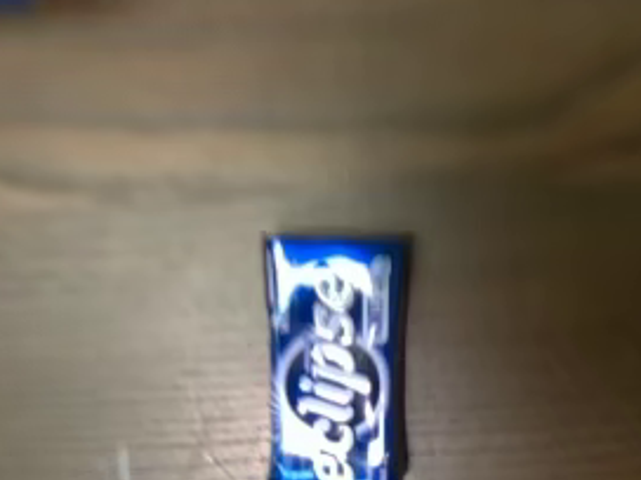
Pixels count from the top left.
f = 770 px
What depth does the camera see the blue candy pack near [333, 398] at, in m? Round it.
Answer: Roughly 0.21 m
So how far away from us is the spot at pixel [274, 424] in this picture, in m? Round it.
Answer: Roughly 0.21 m
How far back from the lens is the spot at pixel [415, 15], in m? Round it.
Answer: Roughly 0.23 m
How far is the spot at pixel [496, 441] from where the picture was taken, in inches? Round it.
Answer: Roughly 9 in
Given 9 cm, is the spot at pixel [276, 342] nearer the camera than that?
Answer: No
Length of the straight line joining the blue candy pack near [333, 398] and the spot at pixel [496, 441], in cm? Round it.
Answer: Roughly 6 cm
